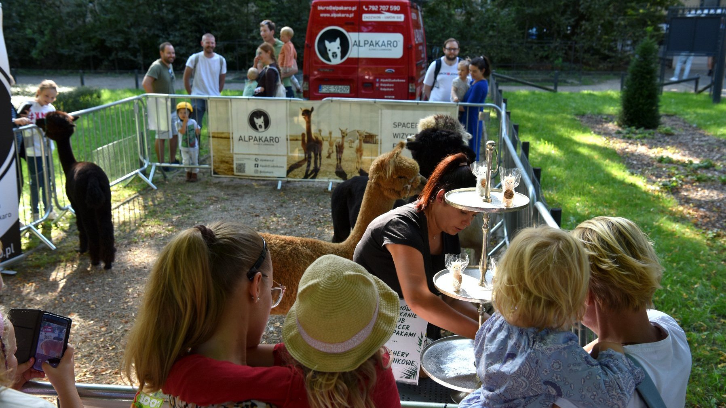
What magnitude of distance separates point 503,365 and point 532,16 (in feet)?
94.3

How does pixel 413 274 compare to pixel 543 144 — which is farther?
pixel 543 144

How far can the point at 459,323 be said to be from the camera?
2.72 metres

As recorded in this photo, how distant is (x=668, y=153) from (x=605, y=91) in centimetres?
926

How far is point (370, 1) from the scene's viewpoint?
10711mm

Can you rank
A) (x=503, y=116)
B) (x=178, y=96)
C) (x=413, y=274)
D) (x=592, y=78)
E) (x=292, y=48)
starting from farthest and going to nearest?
(x=592, y=78)
(x=292, y=48)
(x=178, y=96)
(x=503, y=116)
(x=413, y=274)

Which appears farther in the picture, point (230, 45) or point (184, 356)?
point (230, 45)

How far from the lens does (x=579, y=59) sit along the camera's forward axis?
89.5ft

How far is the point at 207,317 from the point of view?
1.67 m

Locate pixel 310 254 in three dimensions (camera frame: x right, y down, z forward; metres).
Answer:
(-0.33, 0.31, 3.69)

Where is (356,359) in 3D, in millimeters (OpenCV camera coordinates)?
(-18, 414, 1582)

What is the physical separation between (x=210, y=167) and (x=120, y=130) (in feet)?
4.61

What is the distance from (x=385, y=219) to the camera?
2.87 meters

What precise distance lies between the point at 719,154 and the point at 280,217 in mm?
8209

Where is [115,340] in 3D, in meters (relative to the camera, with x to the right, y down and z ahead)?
(-1.98, 1.09, 4.74)

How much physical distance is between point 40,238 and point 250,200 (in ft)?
9.21

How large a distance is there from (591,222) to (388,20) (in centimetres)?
943

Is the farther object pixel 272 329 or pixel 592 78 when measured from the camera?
pixel 592 78

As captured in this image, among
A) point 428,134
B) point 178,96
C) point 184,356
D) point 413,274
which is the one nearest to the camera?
point 184,356

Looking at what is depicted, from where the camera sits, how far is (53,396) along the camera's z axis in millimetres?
2244

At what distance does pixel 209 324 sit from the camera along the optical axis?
5.49ft

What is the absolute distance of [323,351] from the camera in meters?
1.57

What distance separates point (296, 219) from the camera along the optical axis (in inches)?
304
